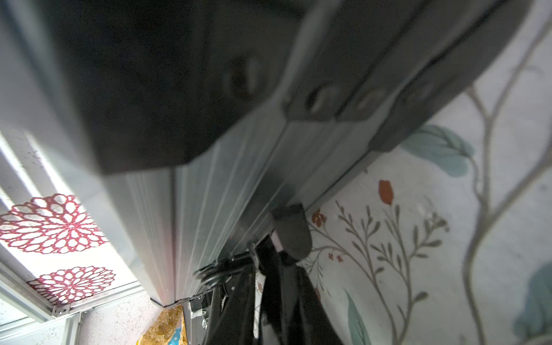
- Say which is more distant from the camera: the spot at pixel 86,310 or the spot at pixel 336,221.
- the spot at pixel 86,310
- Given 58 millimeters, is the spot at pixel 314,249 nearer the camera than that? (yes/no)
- no
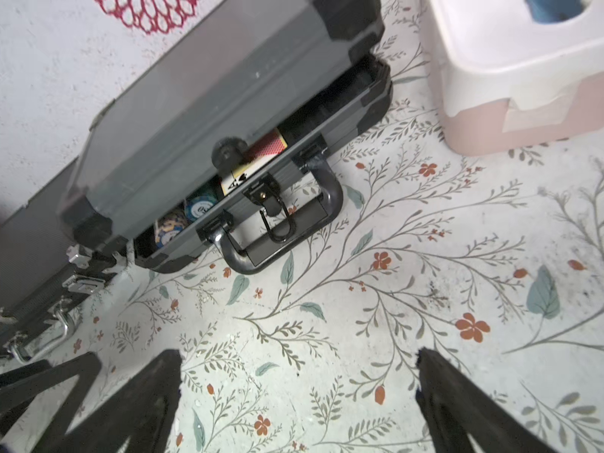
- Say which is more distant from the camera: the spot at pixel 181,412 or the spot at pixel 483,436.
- the spot at pixel 181,412
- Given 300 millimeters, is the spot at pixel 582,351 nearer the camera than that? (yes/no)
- yes
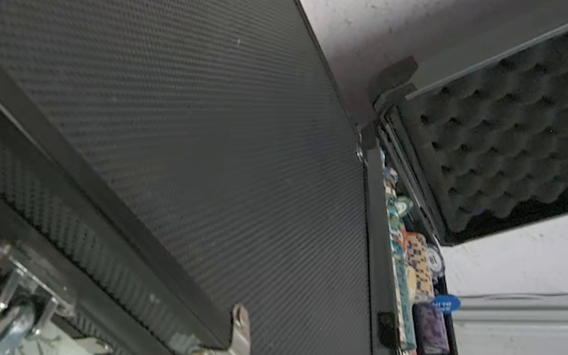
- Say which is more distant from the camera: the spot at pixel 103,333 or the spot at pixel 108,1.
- the spot at pixel 103,333
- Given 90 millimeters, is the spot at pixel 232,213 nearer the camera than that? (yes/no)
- no
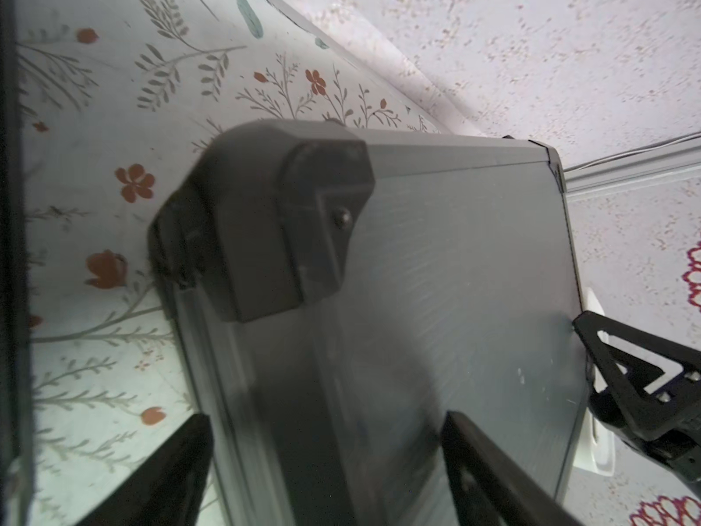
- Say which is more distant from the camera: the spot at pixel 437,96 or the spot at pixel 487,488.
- the spot at pixel 437,96
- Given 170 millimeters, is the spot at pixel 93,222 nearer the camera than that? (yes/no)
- yes
